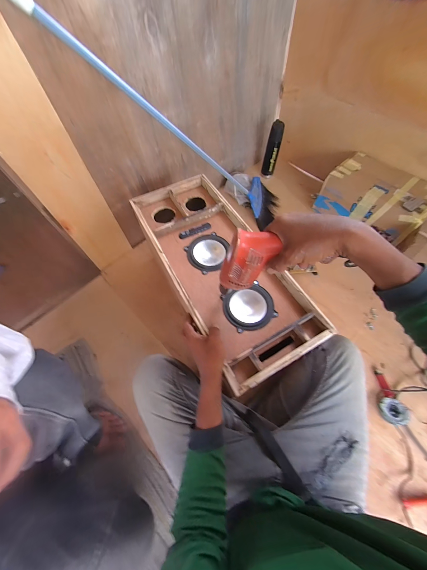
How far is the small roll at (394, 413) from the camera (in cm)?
64.8
